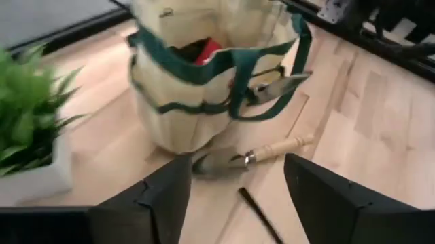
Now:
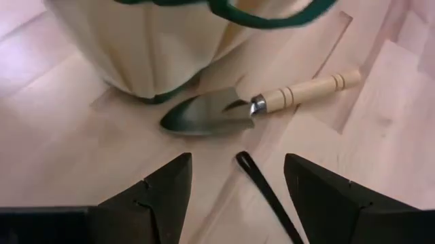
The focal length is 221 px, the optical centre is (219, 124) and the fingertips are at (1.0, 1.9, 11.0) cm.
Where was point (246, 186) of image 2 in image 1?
[246, 211]
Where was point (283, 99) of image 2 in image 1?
[266, 153]
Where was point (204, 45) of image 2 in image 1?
[218, 125]
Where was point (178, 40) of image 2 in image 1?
[206, 125]
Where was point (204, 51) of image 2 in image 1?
[217, 128]
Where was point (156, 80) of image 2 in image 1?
[190, 144]
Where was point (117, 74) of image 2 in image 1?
[169, 142]
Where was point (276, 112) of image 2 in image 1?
[262, 161]
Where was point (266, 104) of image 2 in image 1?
[255, 156]
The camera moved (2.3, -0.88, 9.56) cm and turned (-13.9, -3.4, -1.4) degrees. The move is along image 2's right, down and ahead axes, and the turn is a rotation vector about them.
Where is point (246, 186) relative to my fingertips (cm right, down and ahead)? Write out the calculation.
Match in image 1: (246, 211)
Lens distortion: small
Corrected for the turn = (246, 211) rotated by (13.9, 3.4, 1.4) degrees = (256, 155)
Shift in y = 155 - 186 = -31 px
Pixels from centre = 155 - 124 = 31 px
Depth = (focal length × move down - pixels from centre × move ahead) / shift = (221 × (-0.88) - 31 × 9.56) / (-31) = (-194.48 - 296.36) / (-31) = -490.84 / (-31) = 15.8 cm
Right of the camera = (x - centre x) × depth / focal length = (246 - 219) × 15.8 / 221 = 1.9 cm
Down from the camera = (y - centre y) × depth / focal length = (186 - 124) × 15.8 / 221 = 4.4 cm
Offset = (right, down, depth) - fingertips = (1.9, 4.4, 15.8) - (1.0, 1.9, 11.0) = (0.9, 2.5, 4.8) cm
Between the fingers? no
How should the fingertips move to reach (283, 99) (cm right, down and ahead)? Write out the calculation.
Match in image 1: (266, 153)
Lens distortion: small
Corrected for the turn = (266, 153) rotated by (13.9, 3.4, 1.4) degrees = (280, 100)
Shift in x = 280 - 283 = -3 px, too small to triangulate
Depth by eye ≈ 18.1 cm
Right of the camera = (x - centre x) × depth / focal length = (283 - 219) × 18.1 / 221 = 5.2 cm
Down from the camera = (y - centre y) × depth / focal length = (99 - 124) × 18.1 / 221 = -2.0 cm
Offset = (right, down, depth) - fingertips = (5.2, -2.0, 18.1) - (1.0, 1.9, 11.0) = (4.2, -3.9, 7.1) cm
Between the fingers? no
